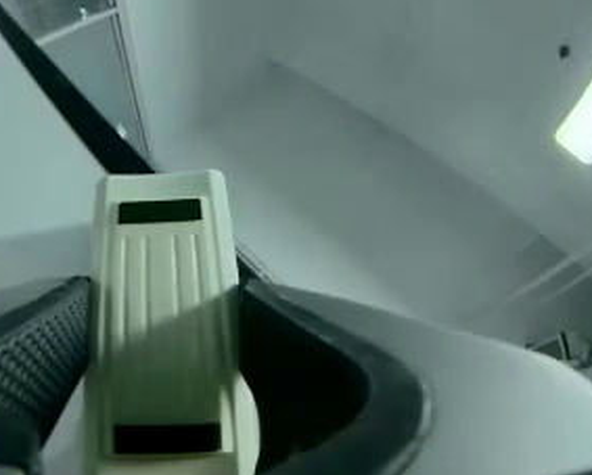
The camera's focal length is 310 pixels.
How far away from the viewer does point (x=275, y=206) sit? The camera is 219 centimeters from point (x=275, y=206).
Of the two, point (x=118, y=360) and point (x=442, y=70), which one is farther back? Point (x=442, y=70) is deeper.
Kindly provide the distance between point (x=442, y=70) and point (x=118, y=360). approx 217 centimeters
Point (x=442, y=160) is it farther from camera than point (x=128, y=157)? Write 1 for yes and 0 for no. 1
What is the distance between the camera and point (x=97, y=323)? I'd estimate 9 centimeters.
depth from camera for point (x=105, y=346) Around 9 centimeters.
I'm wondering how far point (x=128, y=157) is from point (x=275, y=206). Somewhere around 205 centimeters.
